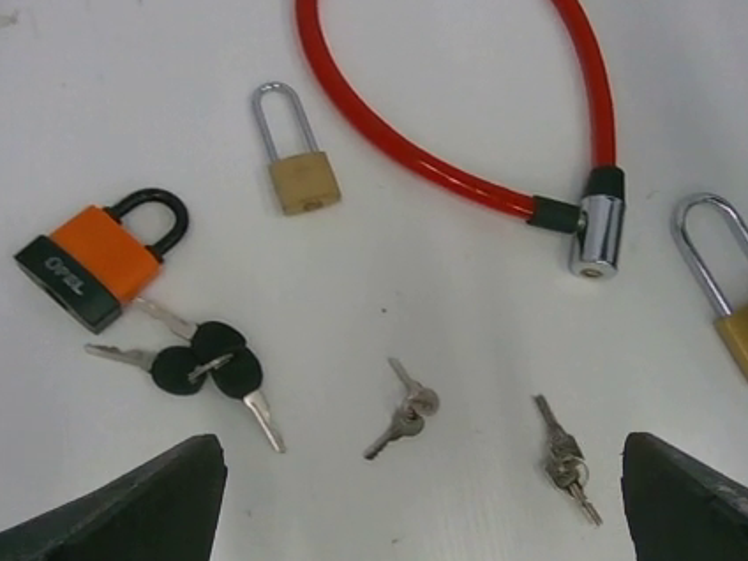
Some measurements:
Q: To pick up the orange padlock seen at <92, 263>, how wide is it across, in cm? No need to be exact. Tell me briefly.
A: The true width of the orange padlock seen at <92, 263> is 4cm.
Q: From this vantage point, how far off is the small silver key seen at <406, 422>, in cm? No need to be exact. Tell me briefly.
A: The camera is separated from the small silver key seen at <406, 422> by 33cm.
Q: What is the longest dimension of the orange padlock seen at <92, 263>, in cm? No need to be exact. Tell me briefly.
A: Measured along its longest side, the orange padlock seen at <92, 263> is about 7cm.
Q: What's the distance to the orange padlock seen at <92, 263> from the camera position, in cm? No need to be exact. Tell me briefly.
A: The orange padlock seen at <92, 263> has a depth from the camera of 30cm.
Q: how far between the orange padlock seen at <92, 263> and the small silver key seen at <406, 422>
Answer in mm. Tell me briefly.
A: Straight-line distance, the orange padlock seen at <92, 263> to the small silver key seen at <406, 422>: 157mm.
